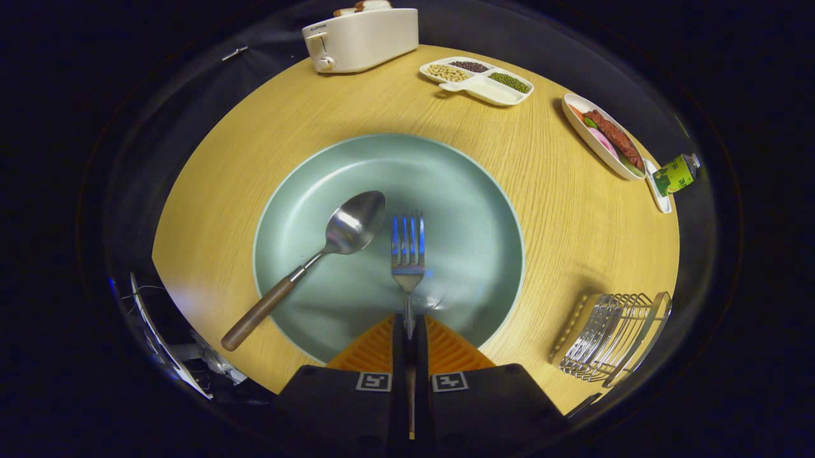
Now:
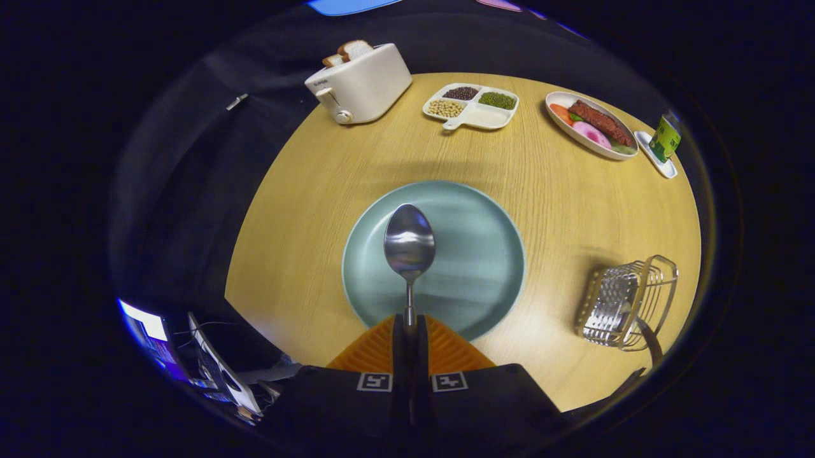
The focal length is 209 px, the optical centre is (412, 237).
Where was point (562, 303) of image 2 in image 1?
[543, 326]
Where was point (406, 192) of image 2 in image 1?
[369, 143]
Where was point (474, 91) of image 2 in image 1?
[484, 68]
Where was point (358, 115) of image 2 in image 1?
[342, 64]
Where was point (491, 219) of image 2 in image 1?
[485, 201]
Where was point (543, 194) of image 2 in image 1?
[545, 190]
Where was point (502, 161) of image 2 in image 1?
[503, 139]
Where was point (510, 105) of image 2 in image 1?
[523, 90]
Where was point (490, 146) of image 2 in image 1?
[491, 121]
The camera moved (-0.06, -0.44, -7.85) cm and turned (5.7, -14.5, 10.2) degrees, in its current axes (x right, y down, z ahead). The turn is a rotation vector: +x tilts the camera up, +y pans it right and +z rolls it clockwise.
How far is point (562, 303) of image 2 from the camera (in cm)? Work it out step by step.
Same point in image 1: (543, 326)
Lens distortion: too large to triangulate
Depth by eye ≈ 17.8 cm
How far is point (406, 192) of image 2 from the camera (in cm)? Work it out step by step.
Same point in image 1: (369, 143)
Lens distortion: too large to triangulate
Depth by eye ≈ 24.7 cm
